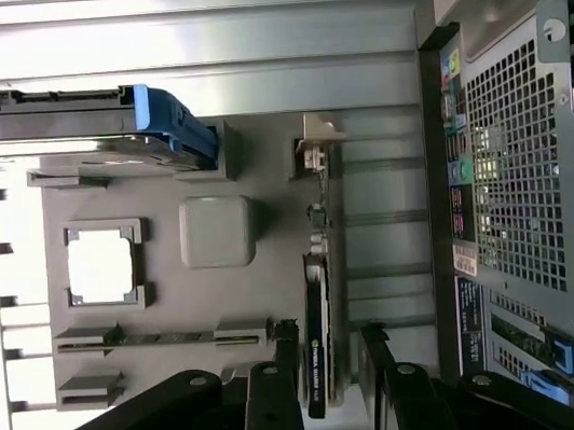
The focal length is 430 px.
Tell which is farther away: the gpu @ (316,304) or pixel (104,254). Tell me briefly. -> Probably pixel (104,254).
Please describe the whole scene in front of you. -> A gray fixture sits on a ribbed metal surface, holding a dark slim part upright and a part with a blue end at the upper left. On the right is a metal computer case with a perforated panel and a row of colored ports. Black gripper fingers reach in from the bottom edge.
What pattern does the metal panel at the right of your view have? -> It has a grid of many small holes, like a mesh.
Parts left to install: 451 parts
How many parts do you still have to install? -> I still have 451 parts to install.
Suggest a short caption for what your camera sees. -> Computer parts in a gray fixture
